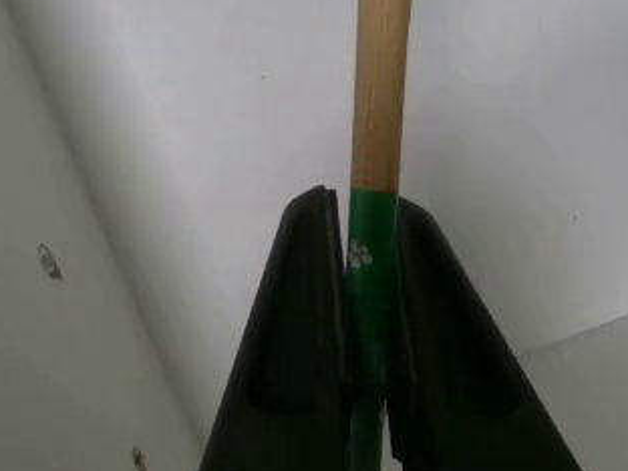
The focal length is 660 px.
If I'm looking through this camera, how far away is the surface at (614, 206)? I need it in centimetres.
24.0 cm
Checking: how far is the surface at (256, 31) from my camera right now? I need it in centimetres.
23.5 cm
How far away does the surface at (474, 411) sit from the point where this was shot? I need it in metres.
0.080 m
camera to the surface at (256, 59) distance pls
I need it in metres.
0.236 m
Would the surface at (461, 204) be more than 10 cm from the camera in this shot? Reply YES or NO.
YES
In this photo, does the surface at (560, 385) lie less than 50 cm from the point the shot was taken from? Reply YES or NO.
YES
